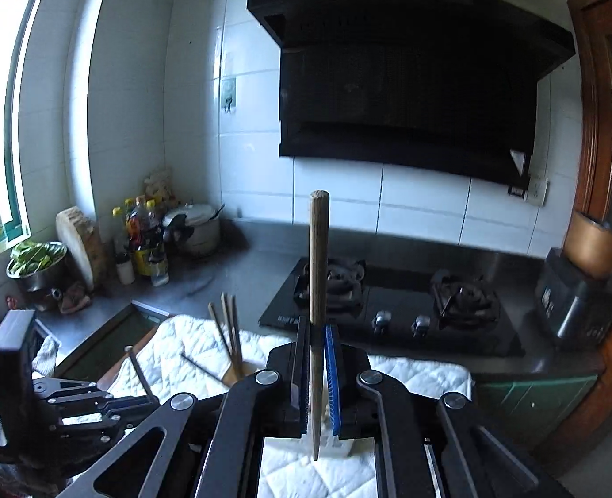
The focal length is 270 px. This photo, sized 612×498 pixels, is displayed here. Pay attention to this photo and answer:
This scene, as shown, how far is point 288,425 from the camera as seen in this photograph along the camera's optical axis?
63mm

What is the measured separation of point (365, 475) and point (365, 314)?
1.537 feet

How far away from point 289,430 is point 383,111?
874 mm

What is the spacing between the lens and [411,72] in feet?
2.197

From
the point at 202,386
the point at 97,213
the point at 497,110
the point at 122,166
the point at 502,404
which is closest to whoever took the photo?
the point at 202,386

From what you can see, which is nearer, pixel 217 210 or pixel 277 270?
pixel 277 270

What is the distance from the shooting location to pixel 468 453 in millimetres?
40

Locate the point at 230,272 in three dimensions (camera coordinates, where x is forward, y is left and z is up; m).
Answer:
(0.940, 0.269, -0.084)

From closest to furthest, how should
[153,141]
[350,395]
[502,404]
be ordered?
[350,395] → [502,404] → [153,141]

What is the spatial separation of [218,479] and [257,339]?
23.46 inches

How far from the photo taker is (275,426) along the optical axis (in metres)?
0.063

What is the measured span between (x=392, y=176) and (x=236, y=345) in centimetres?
79.0

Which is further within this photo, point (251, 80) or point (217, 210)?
point (217, 210)

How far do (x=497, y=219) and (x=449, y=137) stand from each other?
370 millimetres

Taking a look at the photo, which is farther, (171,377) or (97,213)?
(97,213)

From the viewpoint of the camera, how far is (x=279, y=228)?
1.082 meters

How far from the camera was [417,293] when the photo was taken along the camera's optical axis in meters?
0.829

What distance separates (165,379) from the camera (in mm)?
467

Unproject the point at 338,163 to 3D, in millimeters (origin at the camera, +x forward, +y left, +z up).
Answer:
(947, -116, 310)

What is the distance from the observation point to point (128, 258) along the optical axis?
2.699 ft

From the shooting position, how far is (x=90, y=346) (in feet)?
1.873

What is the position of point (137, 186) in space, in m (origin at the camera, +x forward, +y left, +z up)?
(0.995, 0.727, 0.275)

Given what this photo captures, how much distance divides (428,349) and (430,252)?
17.81 inches
